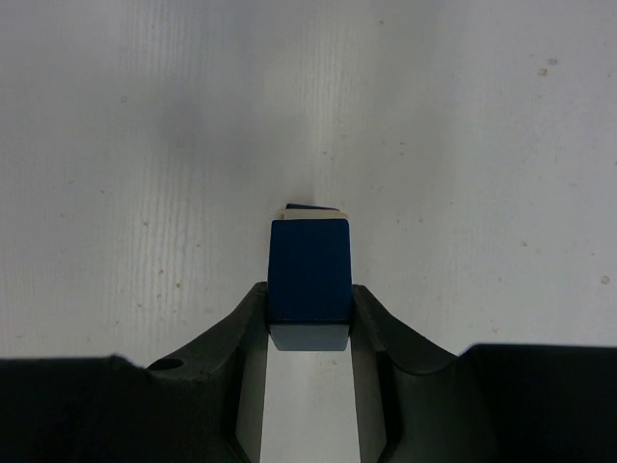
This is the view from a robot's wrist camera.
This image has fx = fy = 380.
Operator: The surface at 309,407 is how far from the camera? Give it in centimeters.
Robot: Roughly 29.8 centimeters from the viewpoint.
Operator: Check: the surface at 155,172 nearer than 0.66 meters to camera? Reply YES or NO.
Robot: YES
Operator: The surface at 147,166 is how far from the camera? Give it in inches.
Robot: Approximately 10.4 inches.
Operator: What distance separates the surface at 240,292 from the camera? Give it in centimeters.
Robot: The camera is 28.2 centimeters from the surface at 240,292.
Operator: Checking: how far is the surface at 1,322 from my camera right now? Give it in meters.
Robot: That's 0.265 meters.
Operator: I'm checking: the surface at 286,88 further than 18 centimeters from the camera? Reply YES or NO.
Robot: YES
